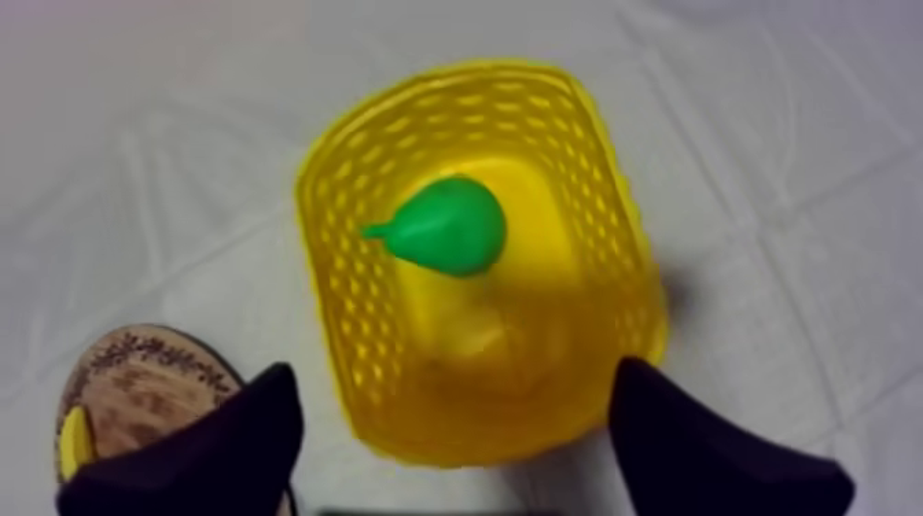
Q: A snug case is made for the green pear and another for the yellow basket @ (x=605, y=206). Which case should the gripper reach for to store the yellow basket @ (x=605, y=206), the bigger box or the smaller box?
A: the bigger box
Q: To centre the yellow basket @ (x=605, y=206) in a zoomed-in view, which direction should the image itself be dragged, right or left?
A: left
Q: Placing ten identical items end to end, which would make the shorter row: ten of the green pear or the yellow basket @ (x=605, y=206)?
A: the green pear
